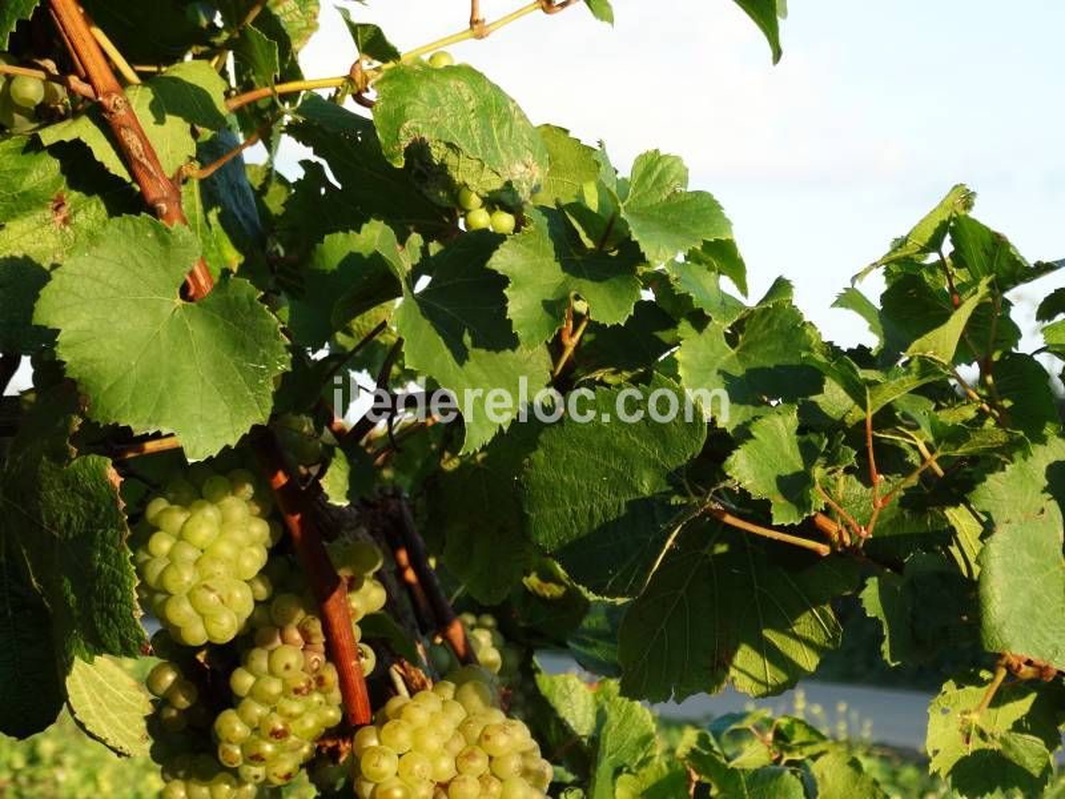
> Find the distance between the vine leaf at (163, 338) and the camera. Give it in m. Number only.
0.873
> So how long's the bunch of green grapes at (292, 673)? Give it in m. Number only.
0.123
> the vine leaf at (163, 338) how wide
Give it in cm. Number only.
10.9
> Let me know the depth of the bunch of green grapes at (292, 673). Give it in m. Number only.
0.931
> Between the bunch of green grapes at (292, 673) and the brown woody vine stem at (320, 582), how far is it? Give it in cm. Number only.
4.4
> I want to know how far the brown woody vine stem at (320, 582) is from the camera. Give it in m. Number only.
0.942
